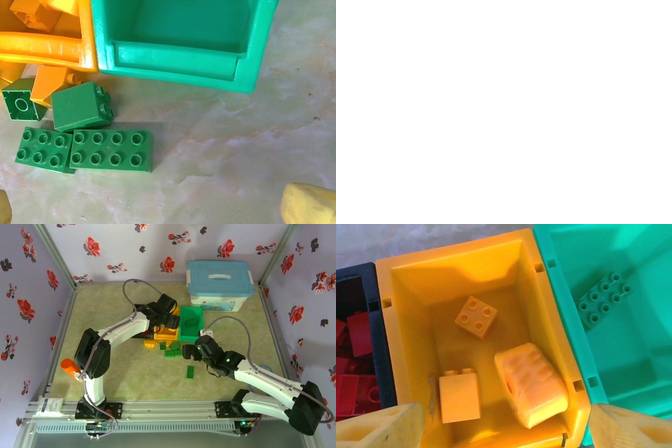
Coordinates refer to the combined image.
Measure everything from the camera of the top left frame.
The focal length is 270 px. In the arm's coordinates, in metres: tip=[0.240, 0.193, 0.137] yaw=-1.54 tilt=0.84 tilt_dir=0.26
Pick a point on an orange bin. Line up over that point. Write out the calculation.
Orange bin: pixel (36, 45)
Spot straight below the gripper: (186, 199)
Error right in the picture ≈ -0.115 m
Error up in the picture ≈ 0.128 m
Picture right, in the arm's axes = (cos(yaw), sin(yaw)) = (cos(-1.54), sin(-1.54)) = (0.031, -1.000)
Picture up, in the arm's axes = (-sin(yaw), cos(yaw)) = (1.000, 0.031)
Move = error right × picture right + error up × picture up = -0.115 × (0.031, -1.000) + 0.128 × (1.000, 0.031) = (0.124, 0.119) m
Target = tip + move = (0.240, 0.193) + (0.124, 0.119) = (0.364, 0.312) m
Distance to move = √(0.124² + 0.119²) = 0.172 m
Lined up before the move (within 0.02 m)? 0.172 ≥ 0.02, so no
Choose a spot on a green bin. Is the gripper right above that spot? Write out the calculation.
Green bin: pixel (173, 58)
Spot straight below the gripper: (186, 199)
Error right in the picture ≈ 0.003 m
Error up in the picture ≈ 0.098 m
Picture right, in the arm's axes = (cos(yaw), sin(yaw)) = (cos(-1.54), sin(-1.54)) = (0.031, -1.000)
Picture up, in the arm's axes = (-sin(yaw), cos(yaw)) = (1.000, 0.031)
Move = error right × picture right + error up × picture up = 0.003 × (0.031, -1.000) + 0.098 × (1.000, 0.031) = (0.098, 0.000) m
Target = tip + move = (0.240, 0.193) + (0.098, 0.000) = (0.338, 0.193) m
Distance to move = √(0.098² + 0.000²) = 0.098 m
Lined up (within 0.02 m)? 0.098 ≥ 0.02, so no
